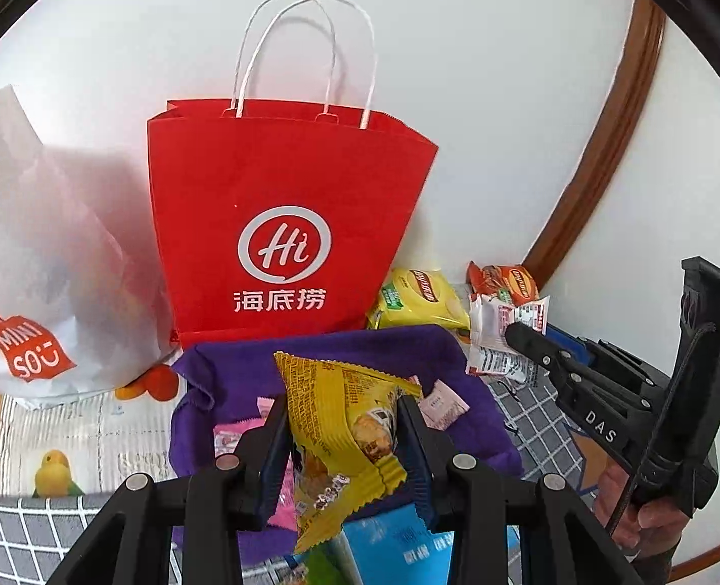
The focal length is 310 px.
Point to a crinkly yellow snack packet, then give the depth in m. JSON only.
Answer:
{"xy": [345, 428], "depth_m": 0.086}

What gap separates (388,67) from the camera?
27.4 cm

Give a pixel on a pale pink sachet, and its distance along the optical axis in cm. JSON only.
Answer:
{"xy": [444, 403], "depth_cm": 34.0}

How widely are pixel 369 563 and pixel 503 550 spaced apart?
0.635 feet

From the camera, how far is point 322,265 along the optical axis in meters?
0.298

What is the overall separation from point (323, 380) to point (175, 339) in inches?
12.02

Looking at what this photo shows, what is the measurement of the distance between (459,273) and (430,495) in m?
0.557

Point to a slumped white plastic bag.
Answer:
[32, 256]

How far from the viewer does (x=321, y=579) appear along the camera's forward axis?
0.150m

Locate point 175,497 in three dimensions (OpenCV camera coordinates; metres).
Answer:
(-0.047, 0.051, 0.055)

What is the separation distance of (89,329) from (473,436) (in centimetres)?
41.9

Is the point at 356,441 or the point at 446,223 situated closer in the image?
the point at 356,441

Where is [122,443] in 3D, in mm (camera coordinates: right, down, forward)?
(-241, 147, 217)

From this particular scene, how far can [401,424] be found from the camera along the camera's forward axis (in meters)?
0.095

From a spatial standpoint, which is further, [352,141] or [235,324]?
[235,324]

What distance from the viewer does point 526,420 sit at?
14.53 inches

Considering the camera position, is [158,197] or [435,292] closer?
[158,197]

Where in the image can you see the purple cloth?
(330, 352)

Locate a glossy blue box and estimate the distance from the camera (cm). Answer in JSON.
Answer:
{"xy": [401, 544], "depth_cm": 17.8}

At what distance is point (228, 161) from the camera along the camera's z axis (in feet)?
0.644

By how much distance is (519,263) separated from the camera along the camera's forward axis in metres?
0.650

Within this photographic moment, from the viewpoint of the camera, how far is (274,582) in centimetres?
16.7

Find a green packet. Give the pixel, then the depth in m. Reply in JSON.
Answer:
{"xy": [310, 580], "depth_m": 0.146}
